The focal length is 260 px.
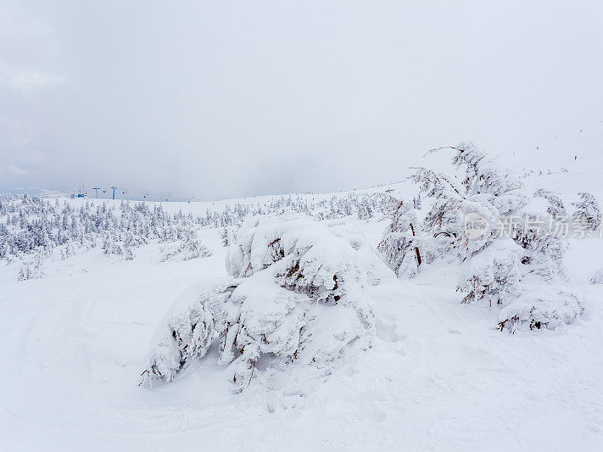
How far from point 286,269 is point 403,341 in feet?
8.85

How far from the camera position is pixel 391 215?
971 cm

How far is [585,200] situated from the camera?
772 cm

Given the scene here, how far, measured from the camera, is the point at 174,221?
255 feet

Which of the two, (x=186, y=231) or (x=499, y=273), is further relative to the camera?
(x=186, y=231)

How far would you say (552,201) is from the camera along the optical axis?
6634 millimetres

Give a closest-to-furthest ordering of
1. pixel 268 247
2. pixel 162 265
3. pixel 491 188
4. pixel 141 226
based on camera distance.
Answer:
pixel 268 247
pixel 491 188
pixel 162 265
pixel 141 226

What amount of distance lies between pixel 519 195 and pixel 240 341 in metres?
7.25

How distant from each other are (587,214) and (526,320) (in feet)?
19.9

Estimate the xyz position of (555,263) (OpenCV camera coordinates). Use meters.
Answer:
(6.36, 0.94, 6.20)

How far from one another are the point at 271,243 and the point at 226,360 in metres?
2.22

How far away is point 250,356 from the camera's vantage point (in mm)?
4176

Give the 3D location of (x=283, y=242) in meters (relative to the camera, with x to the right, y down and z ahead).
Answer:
(-0.35, 0.32, 5.09)

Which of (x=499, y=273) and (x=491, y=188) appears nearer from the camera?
(x=499, y=273)

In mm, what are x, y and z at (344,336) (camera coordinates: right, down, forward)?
(738, 1882, 4381)

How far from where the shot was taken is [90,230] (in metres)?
70.7

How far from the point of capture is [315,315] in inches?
188

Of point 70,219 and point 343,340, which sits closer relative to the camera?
point 343,340

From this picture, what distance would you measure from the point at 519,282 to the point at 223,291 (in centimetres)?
668

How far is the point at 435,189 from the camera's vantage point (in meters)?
7.91

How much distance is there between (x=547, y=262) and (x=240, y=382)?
7473mm

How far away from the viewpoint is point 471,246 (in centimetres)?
580

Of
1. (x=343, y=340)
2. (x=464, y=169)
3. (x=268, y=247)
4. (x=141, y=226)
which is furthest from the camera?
(x=141, y=226)
